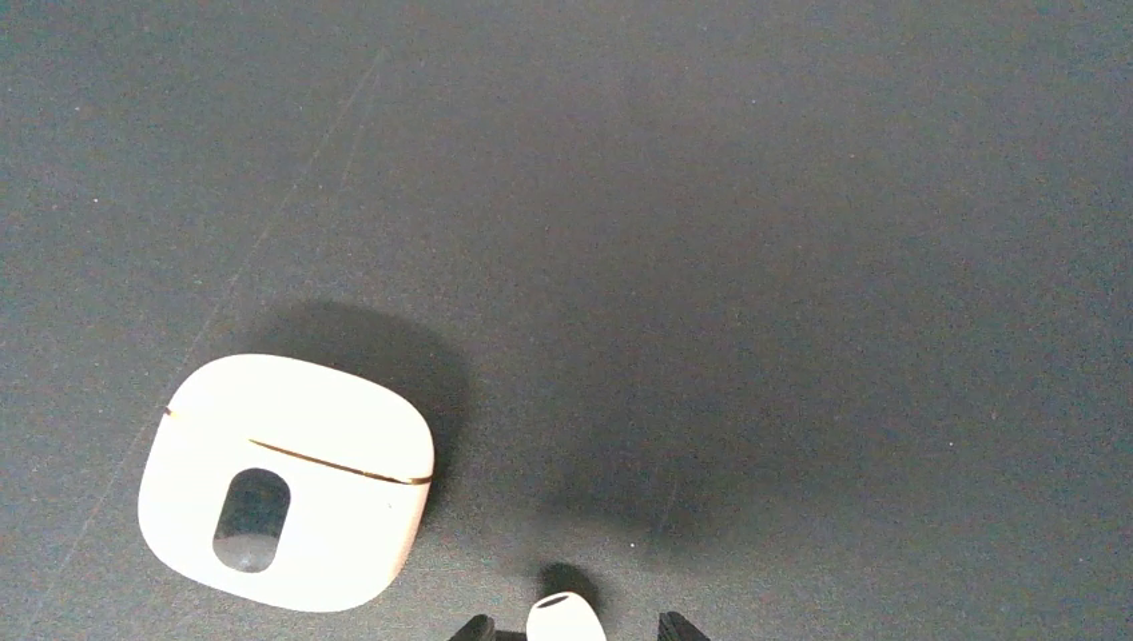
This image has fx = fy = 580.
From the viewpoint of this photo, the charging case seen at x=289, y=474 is 10.7 cm away.
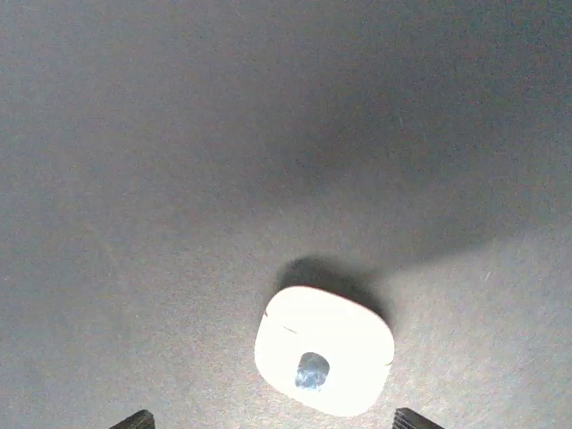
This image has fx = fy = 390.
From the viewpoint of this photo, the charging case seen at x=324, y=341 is 14.8 cm away.
